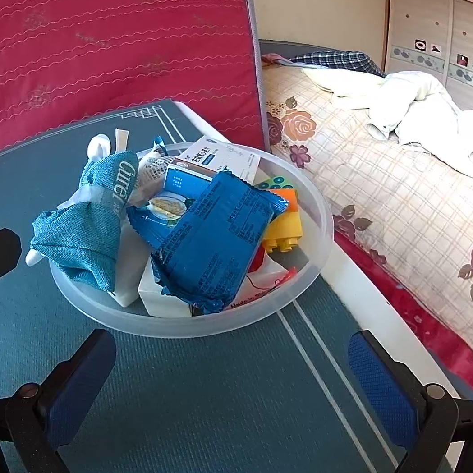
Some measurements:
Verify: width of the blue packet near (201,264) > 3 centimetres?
Yes
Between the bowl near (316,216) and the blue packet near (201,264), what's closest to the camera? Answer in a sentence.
Of the bowl near (316,216) and the blue packet near (201,264), the shallower in depth is the blue packet.
